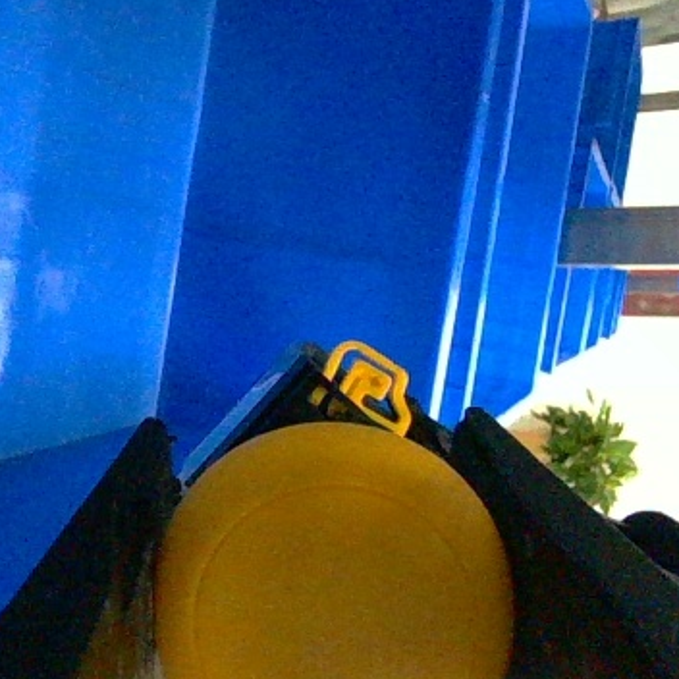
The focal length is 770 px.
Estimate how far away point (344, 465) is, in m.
0.078
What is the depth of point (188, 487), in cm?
9.3
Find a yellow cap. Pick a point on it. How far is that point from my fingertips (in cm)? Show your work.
Where the fingertips would meet: at (295, 434), depth ≈ 10.2 cm
Yellow cap: at (338, 577), depth ≈ 7.5 cm
Ahead = object depth − fingertip depth = 7.5 − 10.2 = -2.7 cm
Right of the fingertips ≈ 0.2 cm
Down from the fingertips ≈ 0.9 cm
Straight-line distance = √(ahead² + right² + down²) = √((-2.7)² + 0.2² + 0.9²) = 2.9 cm
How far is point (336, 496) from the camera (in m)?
0.077
